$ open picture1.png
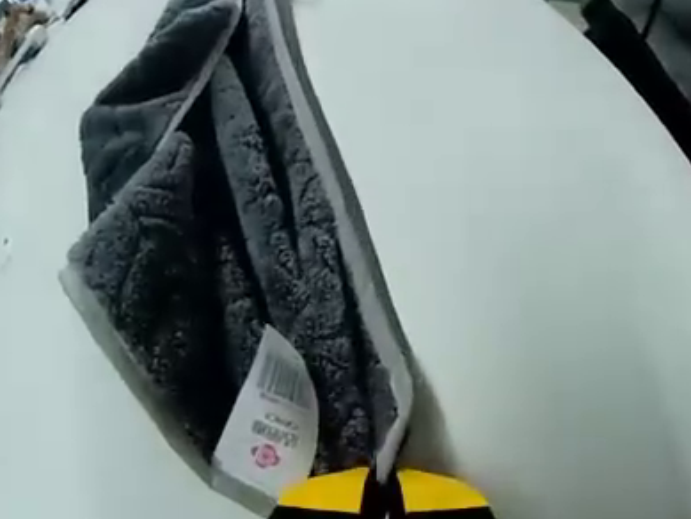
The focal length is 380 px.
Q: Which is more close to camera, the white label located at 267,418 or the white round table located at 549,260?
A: the white label
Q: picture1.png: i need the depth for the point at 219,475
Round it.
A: about 11 centimetres
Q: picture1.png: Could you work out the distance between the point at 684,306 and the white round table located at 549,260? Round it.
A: about 7 centimetres
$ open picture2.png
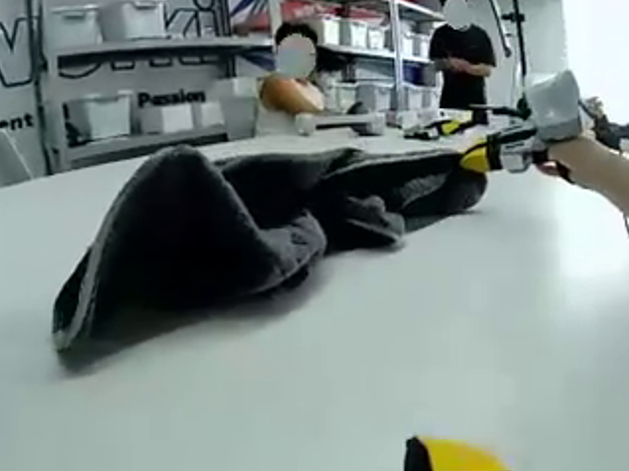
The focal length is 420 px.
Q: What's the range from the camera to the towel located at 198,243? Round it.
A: about 28 centimetres
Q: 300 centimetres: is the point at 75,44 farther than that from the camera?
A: no
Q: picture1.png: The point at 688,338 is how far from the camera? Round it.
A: about 11 centimetres
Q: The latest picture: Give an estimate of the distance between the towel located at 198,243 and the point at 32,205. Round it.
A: about 53 centimetres
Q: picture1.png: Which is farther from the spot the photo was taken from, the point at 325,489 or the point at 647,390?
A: the point at 647,390
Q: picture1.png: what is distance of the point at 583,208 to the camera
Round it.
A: about 15 centimetres
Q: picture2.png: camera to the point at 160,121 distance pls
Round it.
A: about 226 centimetres
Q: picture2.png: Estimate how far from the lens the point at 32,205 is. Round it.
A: about 61 centimetres
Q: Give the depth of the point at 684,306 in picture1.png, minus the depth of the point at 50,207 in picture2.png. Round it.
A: -48 centimetres
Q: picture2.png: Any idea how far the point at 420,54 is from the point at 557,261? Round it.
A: about 451 centimetres
